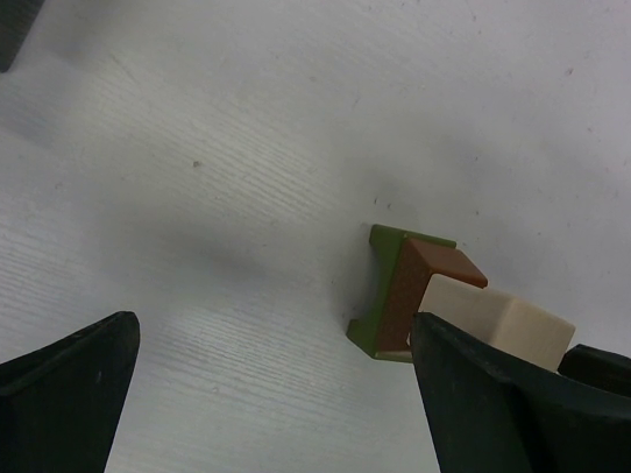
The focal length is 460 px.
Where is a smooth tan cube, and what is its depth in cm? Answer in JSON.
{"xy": [518, 329], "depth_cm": 14.0}
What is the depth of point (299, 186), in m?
0.210
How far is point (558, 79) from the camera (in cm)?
24.1
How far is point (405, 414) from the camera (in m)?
0.253
